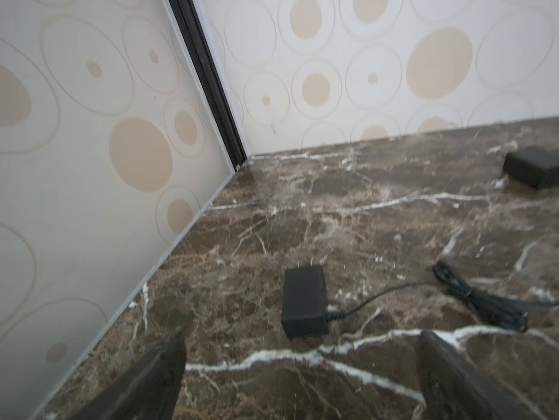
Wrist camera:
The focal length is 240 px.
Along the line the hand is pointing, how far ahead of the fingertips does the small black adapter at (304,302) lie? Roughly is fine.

about 8 cm

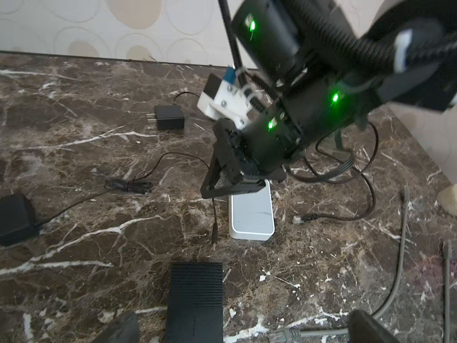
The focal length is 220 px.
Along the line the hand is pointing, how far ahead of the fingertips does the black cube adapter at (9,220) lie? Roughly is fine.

about 16 cm

